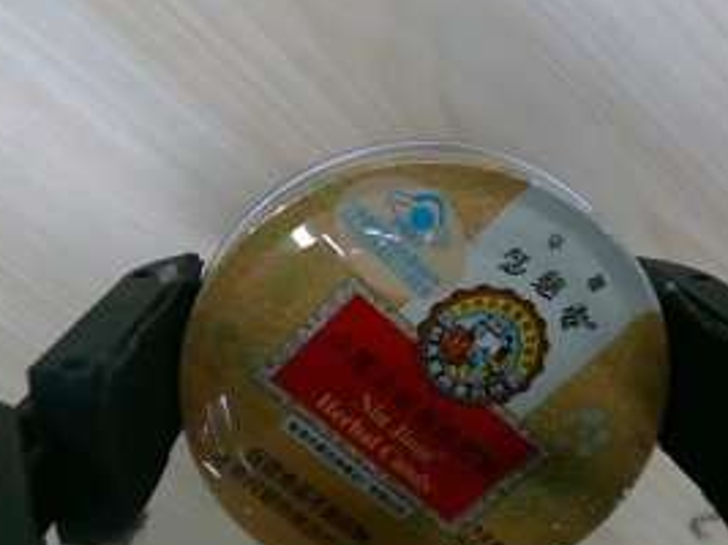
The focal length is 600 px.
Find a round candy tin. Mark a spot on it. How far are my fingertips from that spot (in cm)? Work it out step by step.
Where the fingertips would meet: at (408, 290), depth ≈ 11.2 cm
Round candy tin: at (423, 352), depth ≈ 7.1 cm
Forward = object depth − fingertip depth = 7.1 − 11.2 = -4.1 cm
Right of the fingertips ≈ -0.1 cm
Down from the fingertips ≈ 0.5 cm
Total distance = √(forward² + right² + down²) = √((-4.1)² + (-0.1)² + 0.5²) = 4.1 cm
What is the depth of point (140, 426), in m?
0.071
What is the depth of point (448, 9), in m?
0.133
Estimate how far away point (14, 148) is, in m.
0.130
